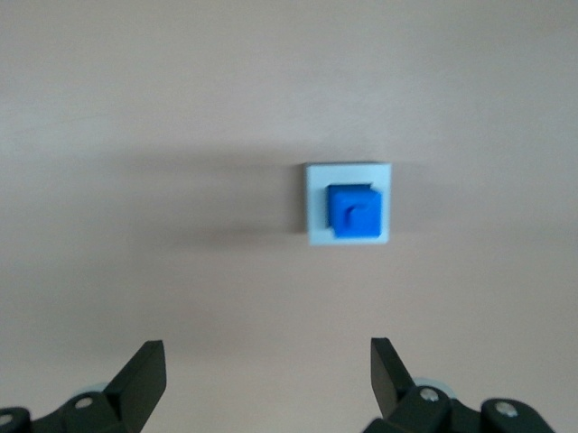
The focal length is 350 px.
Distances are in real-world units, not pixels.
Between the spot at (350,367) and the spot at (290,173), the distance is 30.8 cm.
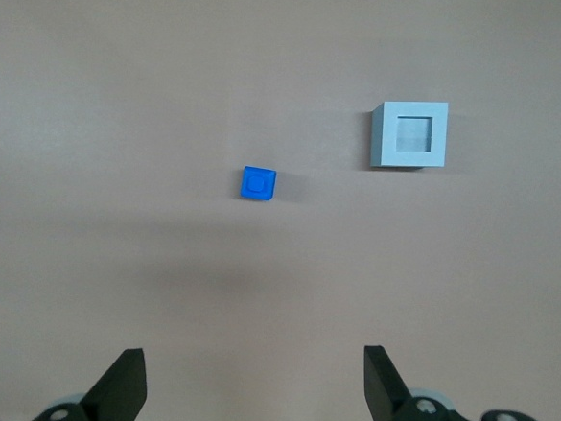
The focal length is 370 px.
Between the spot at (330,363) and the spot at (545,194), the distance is 46.3 cm.
